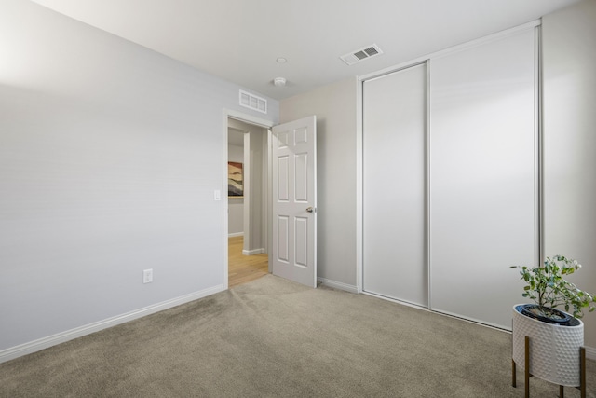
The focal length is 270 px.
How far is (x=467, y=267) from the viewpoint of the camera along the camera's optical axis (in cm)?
241

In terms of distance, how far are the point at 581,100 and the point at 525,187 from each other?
0.68 m

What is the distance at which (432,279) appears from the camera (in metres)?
2.61

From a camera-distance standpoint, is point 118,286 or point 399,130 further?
point 399,130

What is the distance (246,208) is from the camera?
5.22 meters

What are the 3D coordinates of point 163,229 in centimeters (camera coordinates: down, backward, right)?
(30, -264, -132)

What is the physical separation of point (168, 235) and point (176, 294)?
61 centimetres

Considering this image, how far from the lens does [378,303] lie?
9.30 feet

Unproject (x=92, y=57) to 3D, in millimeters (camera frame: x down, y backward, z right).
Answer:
(-1163, -2219, -1687)

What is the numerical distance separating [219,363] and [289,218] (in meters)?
1.99

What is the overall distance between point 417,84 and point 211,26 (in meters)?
2.00

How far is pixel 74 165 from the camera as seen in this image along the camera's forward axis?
2.12 m

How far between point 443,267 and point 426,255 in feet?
0.61

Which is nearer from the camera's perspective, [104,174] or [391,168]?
[104,174]

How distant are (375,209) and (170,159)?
7.30 feet

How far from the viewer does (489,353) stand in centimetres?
192

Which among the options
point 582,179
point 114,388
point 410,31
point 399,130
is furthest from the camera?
point 399,130

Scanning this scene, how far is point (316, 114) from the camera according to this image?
347 centimetres

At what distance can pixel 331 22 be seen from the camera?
2.14m

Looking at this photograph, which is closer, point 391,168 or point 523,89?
point 523,89

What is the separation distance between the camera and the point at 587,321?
1.90m

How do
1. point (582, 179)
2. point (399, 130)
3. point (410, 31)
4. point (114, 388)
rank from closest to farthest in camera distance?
1. point (114, 388)
2. point (582, 179)
3. point (410, 31)
4. point (399, 130)

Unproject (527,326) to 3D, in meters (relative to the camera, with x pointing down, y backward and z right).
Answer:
(0.68, -1.44, 1.22)
